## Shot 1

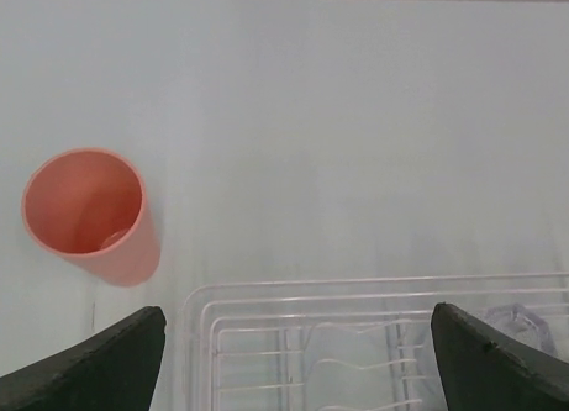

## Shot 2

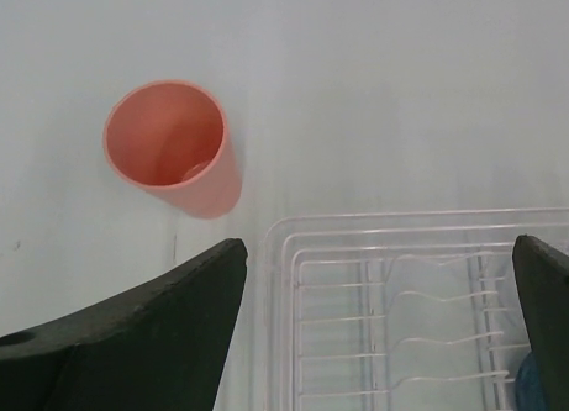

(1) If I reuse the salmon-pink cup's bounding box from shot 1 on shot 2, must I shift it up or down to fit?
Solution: up
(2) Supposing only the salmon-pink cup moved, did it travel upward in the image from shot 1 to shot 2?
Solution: yes
